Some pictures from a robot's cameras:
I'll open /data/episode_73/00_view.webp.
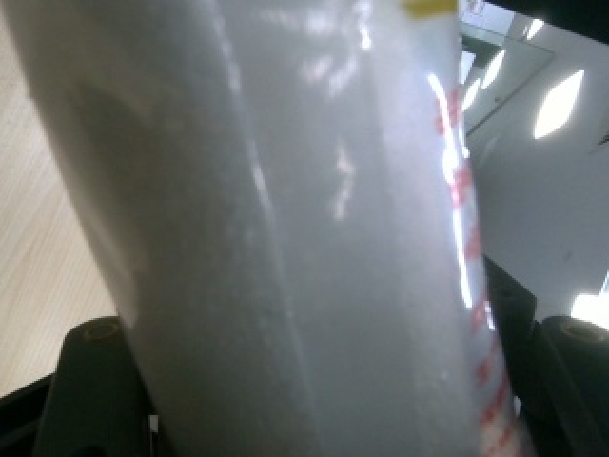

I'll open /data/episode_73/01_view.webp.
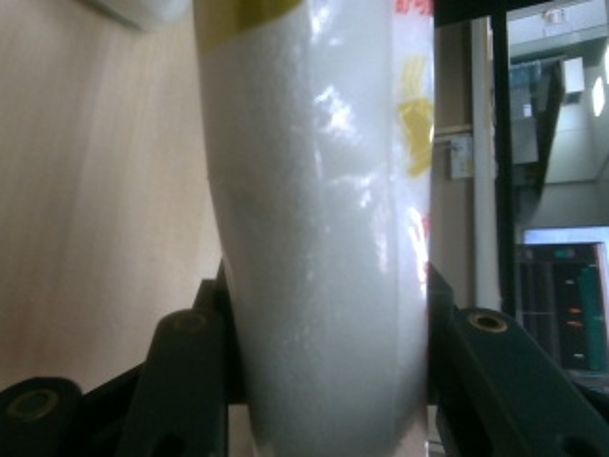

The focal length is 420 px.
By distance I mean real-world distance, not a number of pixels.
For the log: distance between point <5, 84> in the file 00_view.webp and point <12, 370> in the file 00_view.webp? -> Approx. 21.6 cm.
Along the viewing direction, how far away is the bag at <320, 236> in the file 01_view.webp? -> Approx. 6.1 cm.
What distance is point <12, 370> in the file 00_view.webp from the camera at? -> Approx. 29.3 cm.
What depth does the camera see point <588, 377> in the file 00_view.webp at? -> Approx. 6.5 cm.
